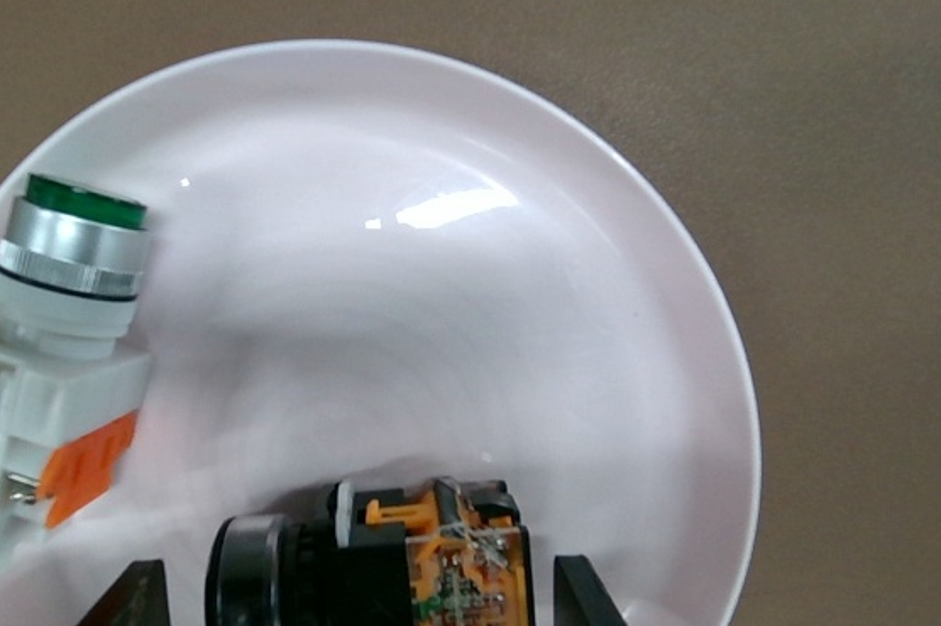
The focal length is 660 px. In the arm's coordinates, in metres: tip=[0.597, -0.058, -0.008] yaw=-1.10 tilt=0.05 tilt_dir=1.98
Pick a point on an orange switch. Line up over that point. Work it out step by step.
Orange switch: pixel (383, 591)
Where the gripper would land: (360, 569)
Error right in the picture ≈ 0.008 m
Error up in the picture ≈ 0.009 m, after correcting for the viewing angle (in raw pixels, the point is below the landing spot)
Picture right, in the arm's axes = (cos(yaw), sin(yaw)) = (cos(-1.10), sin(-1.10)) = (0.454, -0.891)
Picture up, in the arm's axes = (-sin(yaw), cos(yaw)) = (0.891, 0.454)
Move = error right × picture right + error up × picture up = 0.008 × (0.454, -0.891) + 0.009 × (0.891, 0.454) = (0.012, -0.003) m
Goal = tip + move = (0.597, -0.058) + (0.012, -0.003) = (0.609, -0.061) m
Distance to move = √(0.012² + (-0.003)²) = 0.012 m
Lined up before moving (within 0.02 m)? 0.012 < 0.02, so yes
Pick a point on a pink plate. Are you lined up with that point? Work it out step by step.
Pink plate: pixel (654, 244)
Where the gripper would land: (360, 569)
Error right in the picture ≈ 0.065 m
Error up in the picture ≈ 0.080 m
Picture right, in the arm's axes = (cos(yaw), sin(yaw)) = (cos(-1.10), sin(-1.10)) = (0.454, -0.891)
Picture up, in the arm's axes = (-sin(yaw), cos(yaw)) = (0.891, 0.454)
Move = error right × picture right + error up × picture up = 0.065 × (0.454, -0.891) + 0.080 × (0.891, 0.454) = (0.101, -0.022) m
Goal = tip + move = (0.597, -0.058) + (0.101, -0.022) = (0.698, -0.080) m
Distance to move = √(0.101² + (-0.022)²) = 0.103 m
Lined up (within 0.02 m)? 0.103 ≥ 0.02, so no
